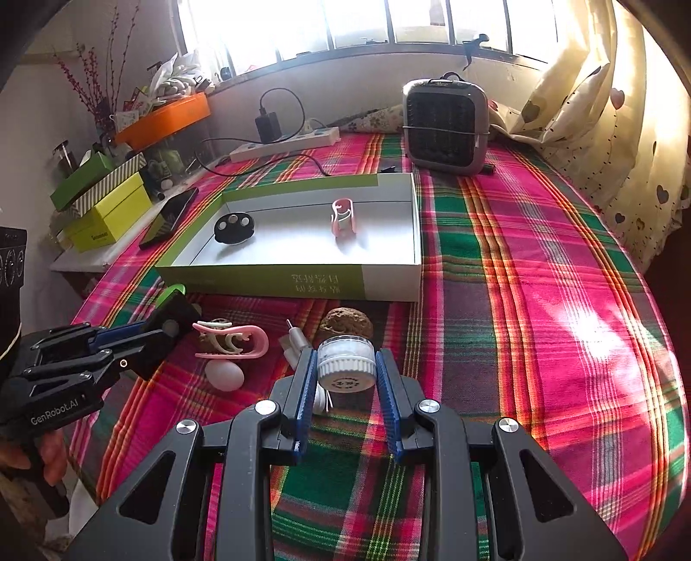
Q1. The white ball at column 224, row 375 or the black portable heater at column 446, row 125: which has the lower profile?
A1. The white ball.

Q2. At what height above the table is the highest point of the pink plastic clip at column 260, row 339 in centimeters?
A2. 4.0 centimeters.

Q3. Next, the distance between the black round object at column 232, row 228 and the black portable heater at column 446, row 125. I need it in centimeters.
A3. 28.9 centimeters.

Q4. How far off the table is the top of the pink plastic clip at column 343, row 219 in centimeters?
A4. 2.0 centimeters.

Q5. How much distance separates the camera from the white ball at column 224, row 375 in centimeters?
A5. 14.3 centimeters.

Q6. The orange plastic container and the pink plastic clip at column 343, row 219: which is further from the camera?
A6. The orange plastic container.

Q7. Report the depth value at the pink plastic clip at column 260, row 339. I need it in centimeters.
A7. 16.8 centimeters.

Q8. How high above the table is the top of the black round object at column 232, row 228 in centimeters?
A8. 2.7 centimeters.

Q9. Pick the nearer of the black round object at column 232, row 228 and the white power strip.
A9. The black round object.

